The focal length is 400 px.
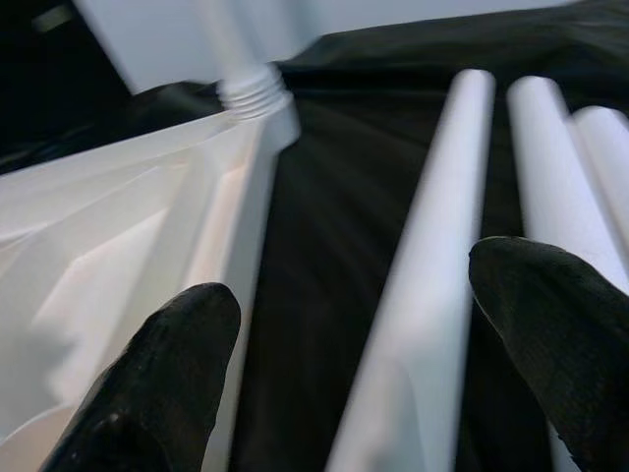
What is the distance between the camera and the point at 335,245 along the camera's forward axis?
0.725 ft

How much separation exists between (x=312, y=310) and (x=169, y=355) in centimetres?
12.7

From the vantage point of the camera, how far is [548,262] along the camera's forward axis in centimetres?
7.6

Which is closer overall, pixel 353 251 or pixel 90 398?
pixel 90 398

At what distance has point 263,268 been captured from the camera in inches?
8.82

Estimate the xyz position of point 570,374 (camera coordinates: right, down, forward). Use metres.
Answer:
(0.043, 0.024, 0.067)

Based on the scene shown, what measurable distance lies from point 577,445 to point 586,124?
26.1cm

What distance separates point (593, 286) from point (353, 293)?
0.132 meters

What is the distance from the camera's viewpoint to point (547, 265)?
2.94 inches

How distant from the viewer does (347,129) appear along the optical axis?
0.347 m

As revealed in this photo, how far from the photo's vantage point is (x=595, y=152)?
0.237 metres

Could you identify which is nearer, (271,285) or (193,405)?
(193,405)

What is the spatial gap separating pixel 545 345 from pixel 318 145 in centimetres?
27.9

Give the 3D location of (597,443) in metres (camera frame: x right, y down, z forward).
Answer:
(0.044, 0.033, 0.062)

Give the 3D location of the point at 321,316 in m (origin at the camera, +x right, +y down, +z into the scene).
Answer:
(0.003, 0.040, 0.188)

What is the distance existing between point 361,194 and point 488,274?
0.555ft

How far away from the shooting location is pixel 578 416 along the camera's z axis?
65 mm

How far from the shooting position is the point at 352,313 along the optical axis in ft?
0.611

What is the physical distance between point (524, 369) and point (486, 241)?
0.032m

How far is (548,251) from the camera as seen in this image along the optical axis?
0.081 meters

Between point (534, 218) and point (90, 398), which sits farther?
point (534, 218)
